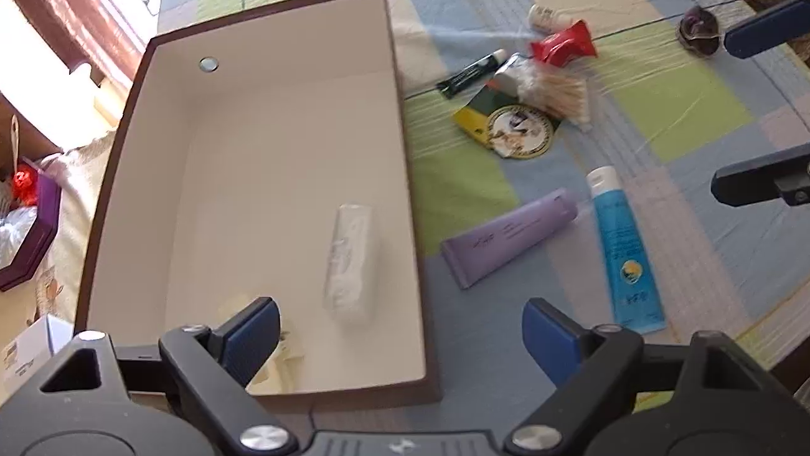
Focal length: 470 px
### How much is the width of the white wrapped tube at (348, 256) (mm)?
35 mm

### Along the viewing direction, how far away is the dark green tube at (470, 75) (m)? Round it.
0.47 m

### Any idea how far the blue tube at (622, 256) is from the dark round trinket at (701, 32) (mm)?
300 mm

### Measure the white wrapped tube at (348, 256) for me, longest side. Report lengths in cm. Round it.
9 cm

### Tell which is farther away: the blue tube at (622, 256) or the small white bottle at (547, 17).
The small white bottle

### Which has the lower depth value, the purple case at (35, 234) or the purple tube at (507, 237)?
The purple tube

